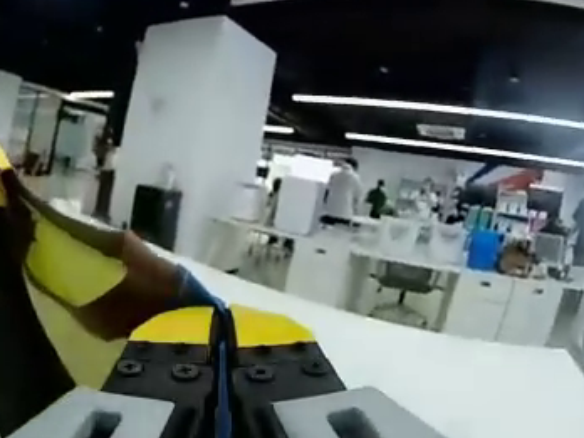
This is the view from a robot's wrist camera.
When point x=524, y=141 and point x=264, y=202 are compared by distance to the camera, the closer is point x=264, y=202.
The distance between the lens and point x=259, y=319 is 0.11 metres.
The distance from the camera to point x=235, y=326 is 0.10 metres.
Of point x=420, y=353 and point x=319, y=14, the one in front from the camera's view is point x=420, y=353.
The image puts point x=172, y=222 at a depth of 2.86 metres.
